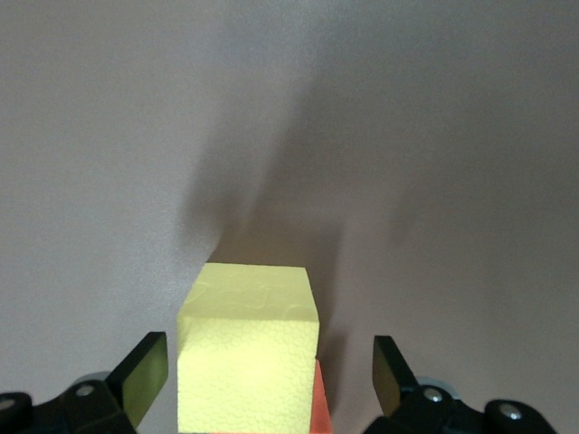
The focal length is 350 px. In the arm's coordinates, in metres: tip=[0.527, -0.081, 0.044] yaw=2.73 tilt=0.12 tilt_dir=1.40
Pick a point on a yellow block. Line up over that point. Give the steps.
Yellow block: pixel (249, 357)
Going straight down, the gripper lands at: (270, 353)
Error right in the picture ≈ -0.009 m
Error up in the picture ≈ 0.007 m
Picture right, in the arm's axes = (cos(yaw), sin(yaw)) = (cos(2.73), sin(2.73)) = (-0.916, 0.400)
Picture up, in the arm's axes = (-sin(yaw), cos(yaw)) = (-0.400, -0.916)
Move = error right × picture right + error up × picture up = -0.009 × (-0.916, 0.400) + 0.007 × (-0.400, -0.916) = (0.005, -0.010) m
Target = tip + move = (0.527, -0.081) + (0.005, -0.010) = (0.532, -0.091) m
Distance to move = √(0.005² + (-0.010)²) = 0.011 m
Lined up before the move (within 0.02 m)? 0.011 < 0.02, so yes
